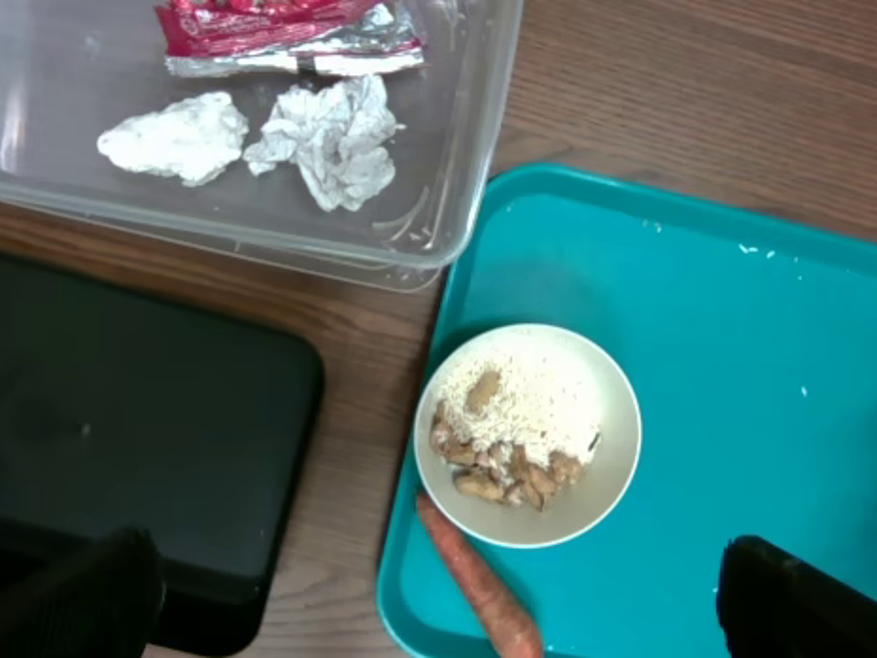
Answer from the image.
If the arm picks up objects in order from the right of the image to the left, which does it grab first, the red-and-silver foil wrapper at (371, 46) or the orange carrot at (513, 634)?
Answer:
The orange carrot
Of the orange carrot at (513, 634) or the red-and-silver foil wrapper at (371, 46), which one would someone be wrong to call the one on the left in this photo?
Answer:
The orange carrot
